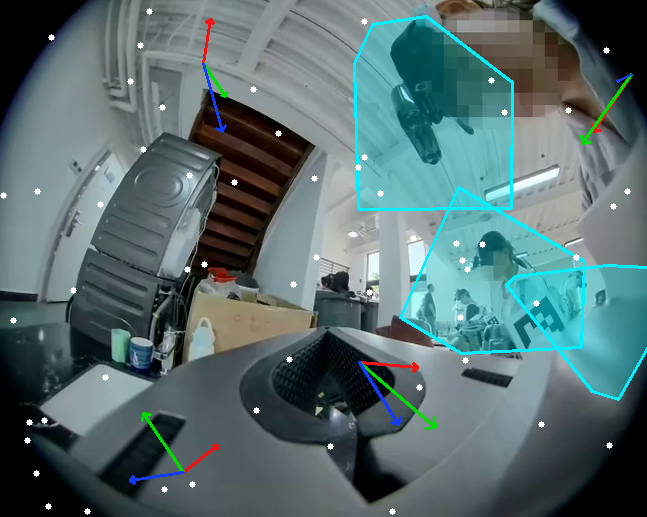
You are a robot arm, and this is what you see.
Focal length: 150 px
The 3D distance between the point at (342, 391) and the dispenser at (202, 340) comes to 0.54 m.
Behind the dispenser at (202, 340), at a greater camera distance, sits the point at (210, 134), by 0.76 m.
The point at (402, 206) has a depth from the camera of 1.81 m.
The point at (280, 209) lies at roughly 2.29 m from the camera.
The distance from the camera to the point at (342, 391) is 0.08 m.
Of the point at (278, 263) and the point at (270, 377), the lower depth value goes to the point at (270, 377).
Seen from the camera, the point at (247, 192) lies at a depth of 1.77 m.
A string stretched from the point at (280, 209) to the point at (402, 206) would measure 1.77 m.
